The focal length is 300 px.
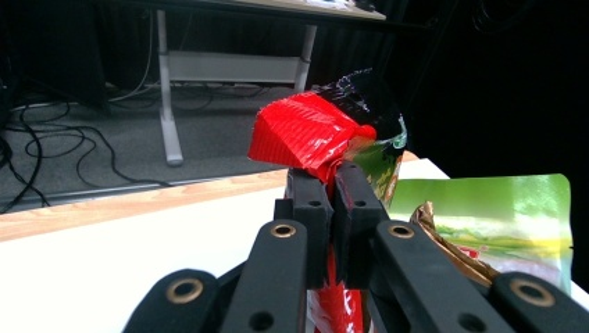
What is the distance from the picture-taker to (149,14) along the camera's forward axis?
1.55m

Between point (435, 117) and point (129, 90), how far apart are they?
165.8cm

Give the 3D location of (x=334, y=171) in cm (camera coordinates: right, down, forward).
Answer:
(1.3, 0.1, 10.2)

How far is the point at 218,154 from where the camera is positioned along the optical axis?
151.6 centimetres

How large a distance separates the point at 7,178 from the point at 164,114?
677 millimetres

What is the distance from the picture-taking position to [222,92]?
2020 mm

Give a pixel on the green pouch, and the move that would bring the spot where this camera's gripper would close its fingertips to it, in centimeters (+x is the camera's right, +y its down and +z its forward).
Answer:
[500, 222], offset (14.3, 3.4, 10.9)

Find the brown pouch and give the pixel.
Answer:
[448,246]

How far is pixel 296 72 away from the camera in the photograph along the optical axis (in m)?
1.69

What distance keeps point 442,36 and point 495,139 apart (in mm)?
468

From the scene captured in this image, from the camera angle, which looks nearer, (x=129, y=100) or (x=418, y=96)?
(x=418, y=96)

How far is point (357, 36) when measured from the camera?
7.116 feet

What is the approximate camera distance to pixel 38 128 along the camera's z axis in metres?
1.40

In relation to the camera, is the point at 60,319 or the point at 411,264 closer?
the point at 411,264

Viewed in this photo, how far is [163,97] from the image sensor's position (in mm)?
1523

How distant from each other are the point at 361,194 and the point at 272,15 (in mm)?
1111

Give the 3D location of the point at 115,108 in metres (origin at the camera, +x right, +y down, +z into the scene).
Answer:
(-0.980, -0.319, 1.642)

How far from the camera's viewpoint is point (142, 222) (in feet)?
1.18

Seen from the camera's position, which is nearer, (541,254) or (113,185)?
(541,254)
